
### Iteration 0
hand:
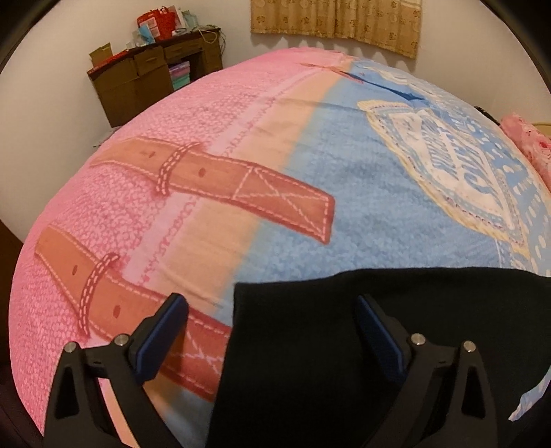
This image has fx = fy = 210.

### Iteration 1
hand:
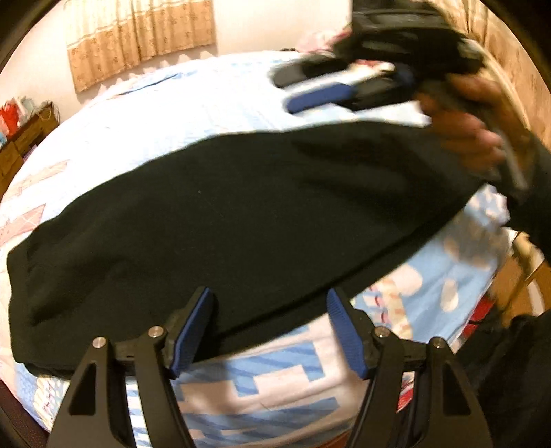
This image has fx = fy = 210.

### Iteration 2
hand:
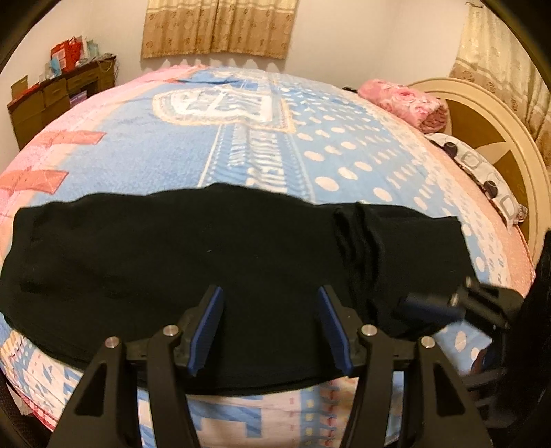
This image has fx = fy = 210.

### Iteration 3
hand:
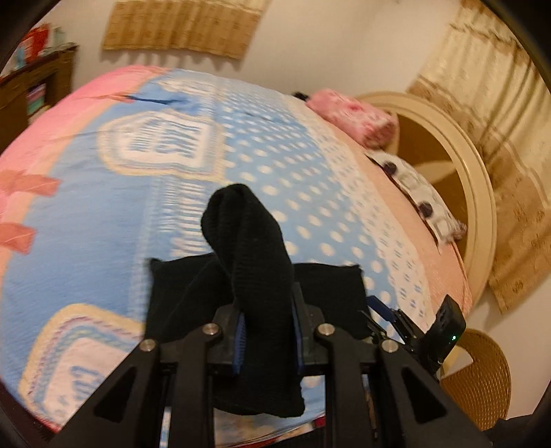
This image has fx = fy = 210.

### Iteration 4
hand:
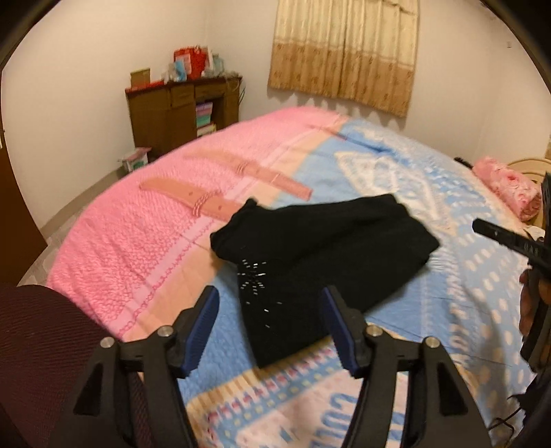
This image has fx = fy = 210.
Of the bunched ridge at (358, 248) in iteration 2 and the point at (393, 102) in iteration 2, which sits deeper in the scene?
point at (393, 102) in iteration 2
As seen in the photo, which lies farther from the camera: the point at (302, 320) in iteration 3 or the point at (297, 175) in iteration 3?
point at (297, 175) in iteration 3
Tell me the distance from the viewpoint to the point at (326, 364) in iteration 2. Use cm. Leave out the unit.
12.0
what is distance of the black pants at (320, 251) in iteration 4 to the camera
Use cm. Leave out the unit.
23.4
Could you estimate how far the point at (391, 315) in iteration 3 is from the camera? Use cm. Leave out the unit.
27.2
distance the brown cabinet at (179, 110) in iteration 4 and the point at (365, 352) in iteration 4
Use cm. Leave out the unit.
181.0
